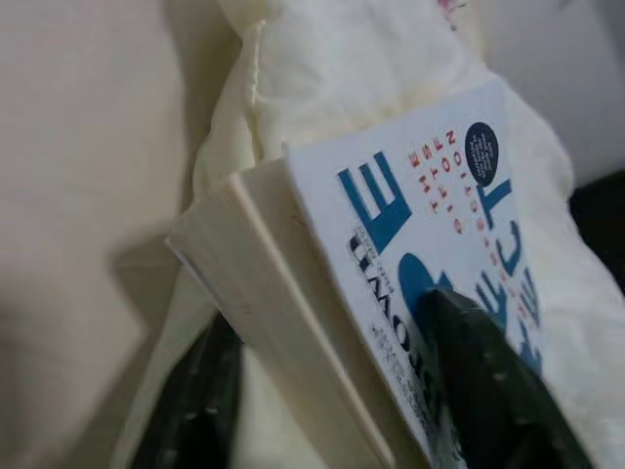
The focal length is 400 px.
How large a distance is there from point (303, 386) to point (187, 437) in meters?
0.03

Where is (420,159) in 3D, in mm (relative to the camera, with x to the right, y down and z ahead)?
(34, -24, 127)

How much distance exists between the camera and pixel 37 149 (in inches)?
3.97

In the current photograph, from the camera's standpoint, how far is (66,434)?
0.09m

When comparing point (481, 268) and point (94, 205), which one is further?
point (481, 268)

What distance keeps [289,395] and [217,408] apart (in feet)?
0.08

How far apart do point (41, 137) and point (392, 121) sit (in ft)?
0.31

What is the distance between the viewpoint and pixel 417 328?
0.325 feet

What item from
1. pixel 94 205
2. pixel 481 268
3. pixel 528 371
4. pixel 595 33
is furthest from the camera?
pixel 595 33

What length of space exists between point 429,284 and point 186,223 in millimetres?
69

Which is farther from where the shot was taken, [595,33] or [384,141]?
[595,33]

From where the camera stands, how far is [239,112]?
12.0 cm

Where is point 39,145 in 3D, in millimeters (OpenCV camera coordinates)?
(-71, -23, 101)

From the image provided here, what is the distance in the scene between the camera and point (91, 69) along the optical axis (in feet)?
0.37

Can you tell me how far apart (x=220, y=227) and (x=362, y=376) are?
4.5 centimetres

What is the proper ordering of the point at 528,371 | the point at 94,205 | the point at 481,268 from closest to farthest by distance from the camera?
the point at 528,371, the point at 94,205, the point at 481,268

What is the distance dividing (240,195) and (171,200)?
0.184ft

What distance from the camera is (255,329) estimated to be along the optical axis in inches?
3.49

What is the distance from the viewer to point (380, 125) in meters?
0.11

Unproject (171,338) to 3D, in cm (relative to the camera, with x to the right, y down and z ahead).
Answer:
(-3.6, 2.7, 10.0)

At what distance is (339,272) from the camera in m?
0.08

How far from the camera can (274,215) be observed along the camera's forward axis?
8.2cm
